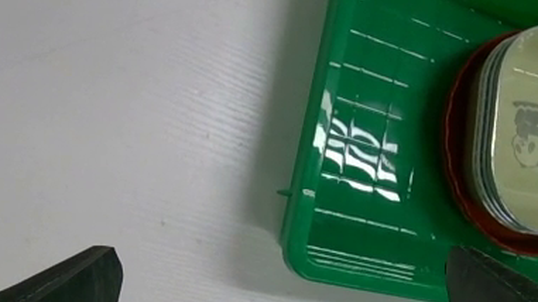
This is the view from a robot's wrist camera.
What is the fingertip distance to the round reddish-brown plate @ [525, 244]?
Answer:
31 cm
